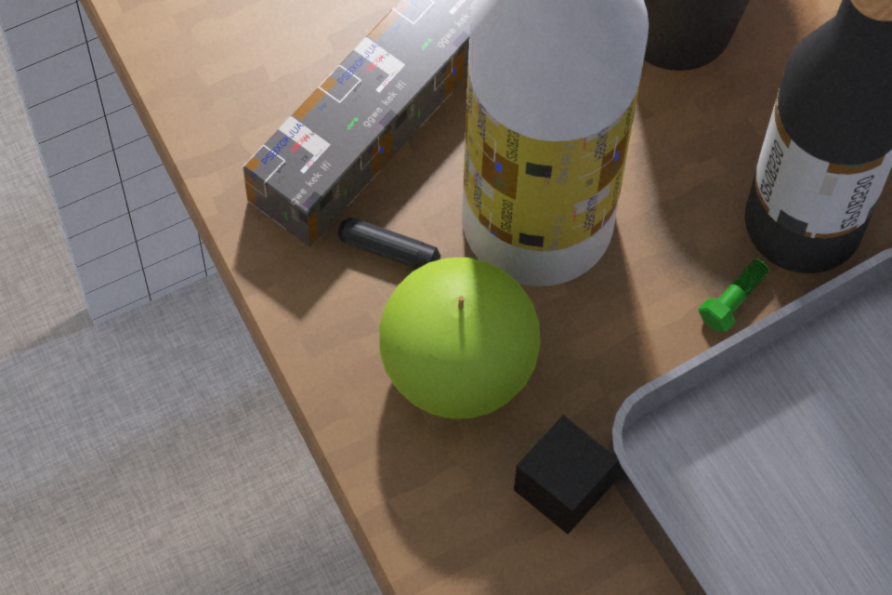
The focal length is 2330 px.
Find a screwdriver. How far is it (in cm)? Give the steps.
Location: (386, 243)
Opposite edges: (339, 227), (435, 260)
Apparent size = √((435 - 339)² + (260 - 227)²) = 102 px
Physical size ≈ 5.1 cm
Distance = focal length · physical size / apparent size = 2330 · 5.1 / 102 = 116.5 cm
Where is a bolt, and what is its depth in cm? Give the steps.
Location: (732, 297)
Opposite edges: (707, 324), (765, 265)
Apparent size = √((765 - 707)² + (324 - 265)²) = 83 px
Physical size ≈ 4.2 cm
Distance = focal length · physical size / apparent size = 2330 · 4.2 / 83 = 117.9 cm
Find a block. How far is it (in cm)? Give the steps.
Location: (565, 474)
Opposite edges: (536, 509), (593, 440)
Apparent size = √((593 - 536)² + (509 - 440)²) = 89 px
Physical size ≈ 4.4 cm
Distance = focal length · physical size / apparent size = 2330 · 4.4 / 89 = 115.2 cm
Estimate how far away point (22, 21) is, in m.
1.68
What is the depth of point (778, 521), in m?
1.09
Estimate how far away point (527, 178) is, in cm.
104.5
